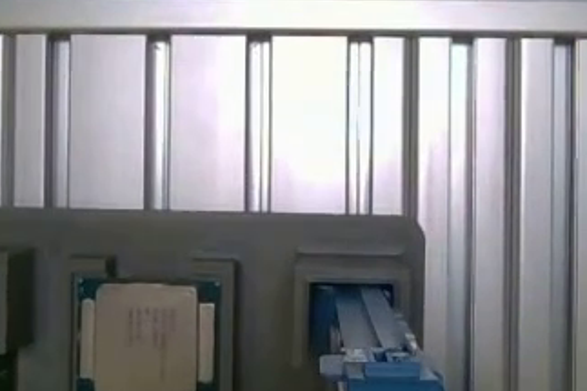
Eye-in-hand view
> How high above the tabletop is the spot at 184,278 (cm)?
roughly 1.7 cm
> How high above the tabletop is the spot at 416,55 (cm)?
roughly 0.0 cm
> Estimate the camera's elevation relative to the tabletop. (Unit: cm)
roughly 27.8 cm
